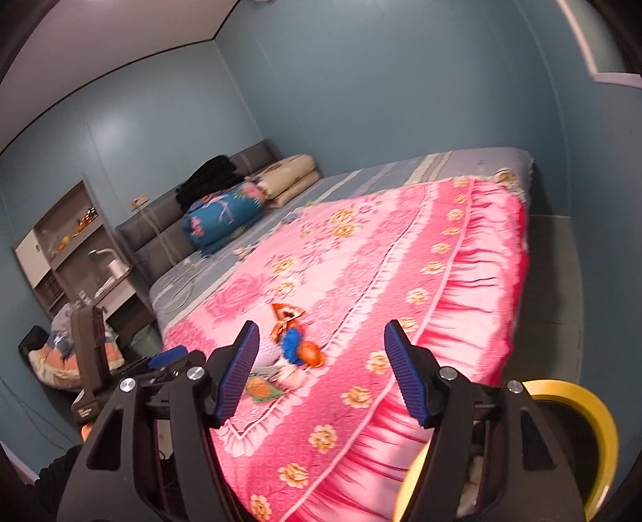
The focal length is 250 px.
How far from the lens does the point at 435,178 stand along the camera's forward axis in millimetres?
1038

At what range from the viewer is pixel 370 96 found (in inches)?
57.52

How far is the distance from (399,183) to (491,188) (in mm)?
622

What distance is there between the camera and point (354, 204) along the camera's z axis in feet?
3.623

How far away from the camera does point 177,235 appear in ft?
6.146

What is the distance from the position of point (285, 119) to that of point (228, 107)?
71.3cm

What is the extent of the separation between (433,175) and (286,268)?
836 mm

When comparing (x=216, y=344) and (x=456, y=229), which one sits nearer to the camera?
(x=456, y=229)

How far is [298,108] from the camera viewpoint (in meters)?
1.930

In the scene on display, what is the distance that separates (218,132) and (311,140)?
100.8 cm

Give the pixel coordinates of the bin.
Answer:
[598,418]

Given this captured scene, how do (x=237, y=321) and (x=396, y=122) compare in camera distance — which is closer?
(x=237, y=321)

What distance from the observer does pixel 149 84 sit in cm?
151.4

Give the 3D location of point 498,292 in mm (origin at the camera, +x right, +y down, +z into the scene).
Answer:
(344, 63, 392)

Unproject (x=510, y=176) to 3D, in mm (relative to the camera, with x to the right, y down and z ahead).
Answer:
(696, -310, 676)

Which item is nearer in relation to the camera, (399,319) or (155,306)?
(399,319)

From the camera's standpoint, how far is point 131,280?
4.589ft

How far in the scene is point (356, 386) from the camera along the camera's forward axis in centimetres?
38.9
